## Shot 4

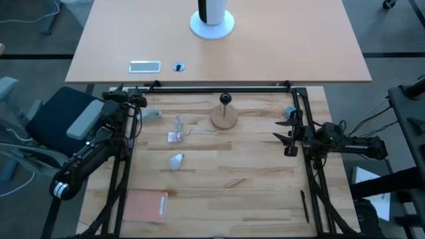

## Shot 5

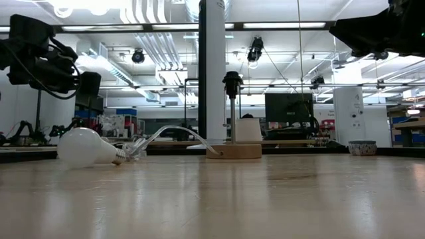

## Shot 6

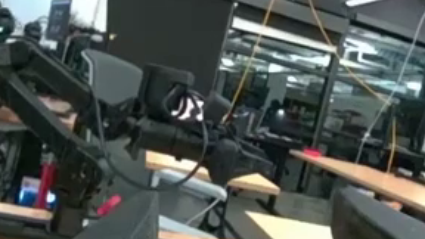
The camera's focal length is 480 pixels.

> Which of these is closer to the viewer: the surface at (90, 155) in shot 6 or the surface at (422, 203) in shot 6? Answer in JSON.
{"value": "surface at (90, 155) in shot 6"}
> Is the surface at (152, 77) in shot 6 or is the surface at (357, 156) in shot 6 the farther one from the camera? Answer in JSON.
{"value": "surface at (357, 156) in shot 6"}
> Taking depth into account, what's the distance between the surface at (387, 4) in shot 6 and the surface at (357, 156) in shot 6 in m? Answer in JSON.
{"value_m": 1.68}
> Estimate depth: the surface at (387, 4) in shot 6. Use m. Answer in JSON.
{"value_m": 4.94}
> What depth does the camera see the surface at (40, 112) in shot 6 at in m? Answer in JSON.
{"value_m": 0.74}
